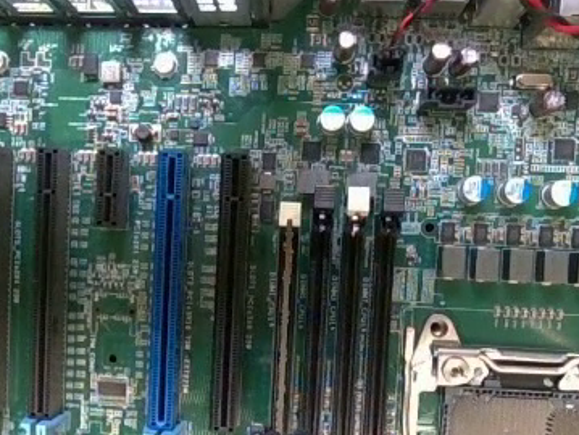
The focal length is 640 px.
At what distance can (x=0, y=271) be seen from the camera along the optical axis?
20.5cm

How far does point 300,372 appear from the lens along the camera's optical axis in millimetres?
205

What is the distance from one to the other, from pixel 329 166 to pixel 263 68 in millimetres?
39

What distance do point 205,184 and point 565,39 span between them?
0.392 ft

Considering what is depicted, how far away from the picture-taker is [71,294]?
208 millimetres

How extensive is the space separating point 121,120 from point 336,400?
0.117 meters

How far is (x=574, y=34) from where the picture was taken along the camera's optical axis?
20.1cm

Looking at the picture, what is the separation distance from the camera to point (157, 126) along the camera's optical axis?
21.1 centimetres

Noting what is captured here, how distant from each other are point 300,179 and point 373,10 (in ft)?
0.186

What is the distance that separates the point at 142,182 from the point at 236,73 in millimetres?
47

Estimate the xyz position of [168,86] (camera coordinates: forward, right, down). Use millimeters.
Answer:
(213, -40, -43)

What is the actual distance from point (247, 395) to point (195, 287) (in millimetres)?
40

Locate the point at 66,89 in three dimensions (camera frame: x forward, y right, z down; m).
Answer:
(0.212, -0.075, -0.043)

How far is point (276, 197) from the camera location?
21.1 cm

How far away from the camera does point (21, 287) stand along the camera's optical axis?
0.208m

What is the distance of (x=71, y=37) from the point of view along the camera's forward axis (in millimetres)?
213

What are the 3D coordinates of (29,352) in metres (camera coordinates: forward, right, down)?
(0.206, -0.088, 0.046)

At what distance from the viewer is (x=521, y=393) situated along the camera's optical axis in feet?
0.669
